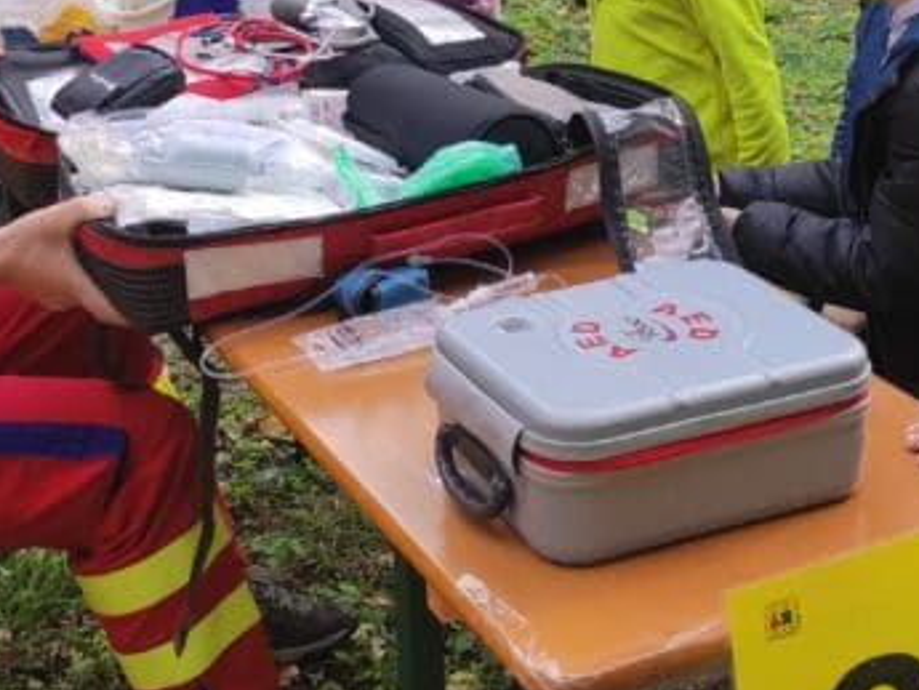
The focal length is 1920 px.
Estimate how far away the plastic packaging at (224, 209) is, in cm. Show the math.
Opposite edges: (104, 195), (343, 210)
Real span ≈ 32.5 cm
Span in pixels = √((343 − 104)² + (210 − 195)²) = 239 px
Distance from the camera = focal length × real span ÷ span in pixels = 1920 × 32.5 ÷ 239 = 261.1 cm
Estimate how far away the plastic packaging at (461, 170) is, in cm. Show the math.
Opposite edges: (400, 187), (522, 160)
Real span ≈ 17.8 cm
Span in pixels = √((522 − 400)² + (187 − 160)²) = 125 px
Distance from the camera = focal length × real span ÷ span in pixels = 1920 × 17.8 ÷ 125 = 273.4 cm
